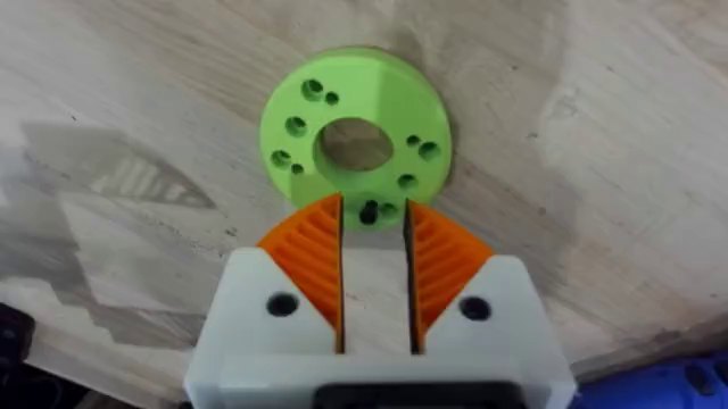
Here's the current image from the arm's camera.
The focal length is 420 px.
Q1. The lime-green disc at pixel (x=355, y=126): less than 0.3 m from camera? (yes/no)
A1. yes

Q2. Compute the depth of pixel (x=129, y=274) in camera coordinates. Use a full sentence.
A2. In camera coordinates, pixel (x=129, y=274) has a depth of 0.276 m.

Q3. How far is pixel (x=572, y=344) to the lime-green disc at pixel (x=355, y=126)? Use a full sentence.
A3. The vector from pixel (x=572, y=344) to the lime-green disc at pixel (x=355, y=126) has a length of 0.203 m.

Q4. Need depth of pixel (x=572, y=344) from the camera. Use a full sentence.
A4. Pixel (x=572, y=344) has a depth from the camera of 0.271 m.

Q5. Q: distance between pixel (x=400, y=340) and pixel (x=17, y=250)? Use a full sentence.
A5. The actual distance between pixel (x=400, y=340) and pixel (x=17, y=250) is close to 0.261 m.

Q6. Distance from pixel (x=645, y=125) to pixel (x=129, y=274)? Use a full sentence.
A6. As the crow flies, pixel (x=129, y=274) to pixel (x=645, y=125) is 0.310 m.

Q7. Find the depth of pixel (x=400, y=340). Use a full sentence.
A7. The camera sees pixel (x=400, y=340) at a depth of 0.285 m.

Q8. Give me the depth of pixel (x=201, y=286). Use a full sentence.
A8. From the viewpoint of this photo, pixel (x=201, y=286) is 0.276 m away.

